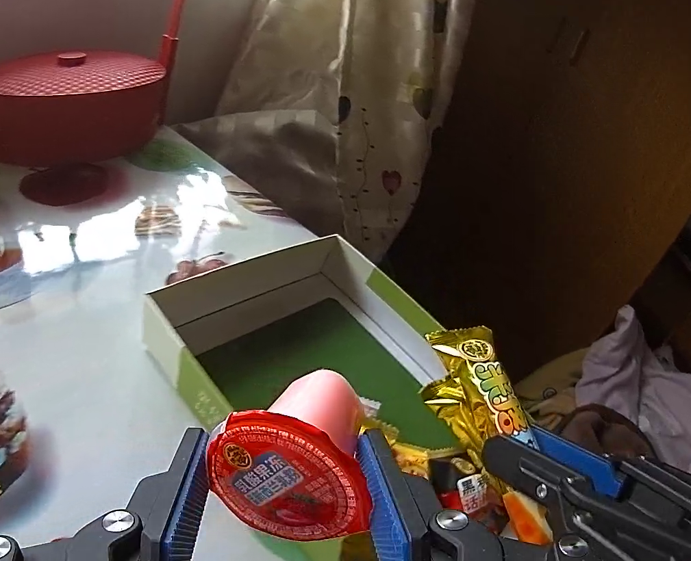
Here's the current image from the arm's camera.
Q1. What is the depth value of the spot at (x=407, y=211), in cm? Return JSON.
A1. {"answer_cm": 71.1}

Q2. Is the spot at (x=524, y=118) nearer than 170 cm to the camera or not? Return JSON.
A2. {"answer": true}

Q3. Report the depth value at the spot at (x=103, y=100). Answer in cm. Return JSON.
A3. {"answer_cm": 30.8}

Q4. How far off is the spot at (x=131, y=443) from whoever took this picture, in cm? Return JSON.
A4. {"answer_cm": 16.6}

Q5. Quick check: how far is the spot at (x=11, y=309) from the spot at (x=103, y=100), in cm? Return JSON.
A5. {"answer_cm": 21.7}

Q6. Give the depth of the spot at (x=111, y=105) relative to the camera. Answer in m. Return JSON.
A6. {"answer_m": 0.318}

